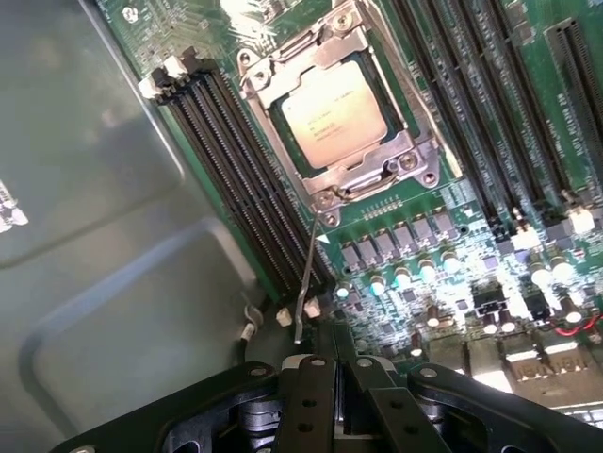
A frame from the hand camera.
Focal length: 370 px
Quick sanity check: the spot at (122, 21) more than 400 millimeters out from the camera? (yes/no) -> No
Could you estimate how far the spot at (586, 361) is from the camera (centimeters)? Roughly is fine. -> About 18 centimeters
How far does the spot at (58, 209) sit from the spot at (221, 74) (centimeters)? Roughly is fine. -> About 10 centimeters
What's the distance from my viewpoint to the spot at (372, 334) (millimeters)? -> About 228 millimeters
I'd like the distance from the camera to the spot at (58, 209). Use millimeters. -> About 145 millimeters
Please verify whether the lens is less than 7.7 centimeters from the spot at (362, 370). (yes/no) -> No
